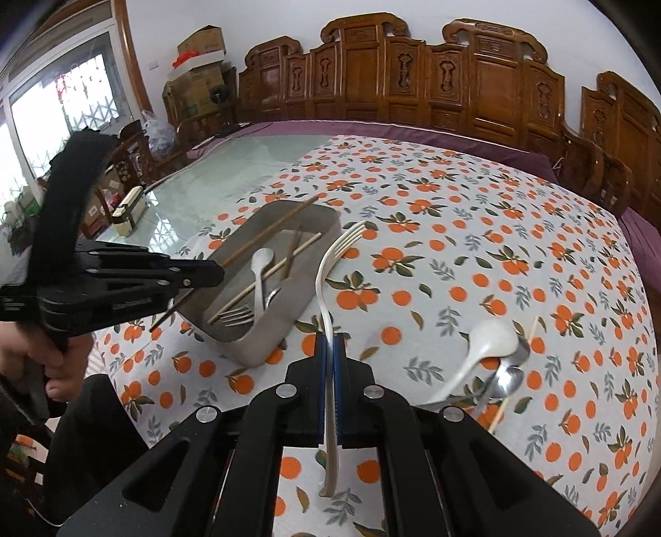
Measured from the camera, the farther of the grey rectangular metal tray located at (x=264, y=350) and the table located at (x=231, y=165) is the table.
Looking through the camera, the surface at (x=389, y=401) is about 7.4 cm away.
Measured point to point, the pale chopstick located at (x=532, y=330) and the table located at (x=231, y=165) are 80.0 cm apart.
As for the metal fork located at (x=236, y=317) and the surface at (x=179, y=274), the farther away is the metal fork located at (x=236, y=317).
